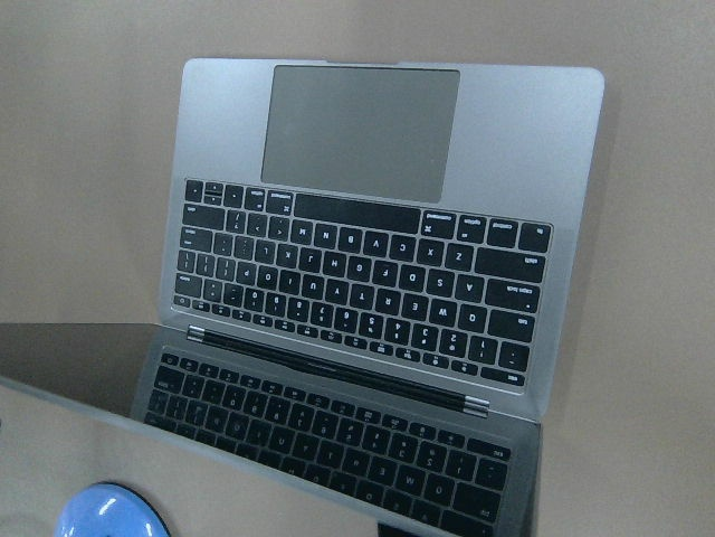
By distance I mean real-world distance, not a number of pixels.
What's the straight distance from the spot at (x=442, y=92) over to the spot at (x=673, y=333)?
Roughly 19.9 cm
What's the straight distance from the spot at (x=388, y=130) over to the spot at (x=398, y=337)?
Roughly 13.9 cm
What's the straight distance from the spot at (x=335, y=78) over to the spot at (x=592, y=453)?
Roughly 29.4 cm
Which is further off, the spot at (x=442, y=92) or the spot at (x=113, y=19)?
The spot at (x=113, y=19)
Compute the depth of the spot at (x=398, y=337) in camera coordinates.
Roughly 34.7 cm
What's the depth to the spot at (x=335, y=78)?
Roughly 35.8 cm
